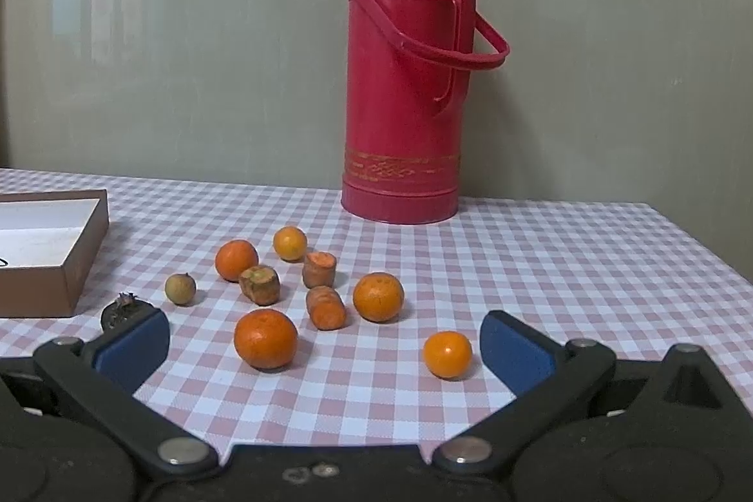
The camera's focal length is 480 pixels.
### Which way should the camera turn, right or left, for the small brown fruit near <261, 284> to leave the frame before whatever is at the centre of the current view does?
right

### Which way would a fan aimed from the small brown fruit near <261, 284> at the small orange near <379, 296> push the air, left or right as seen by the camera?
right

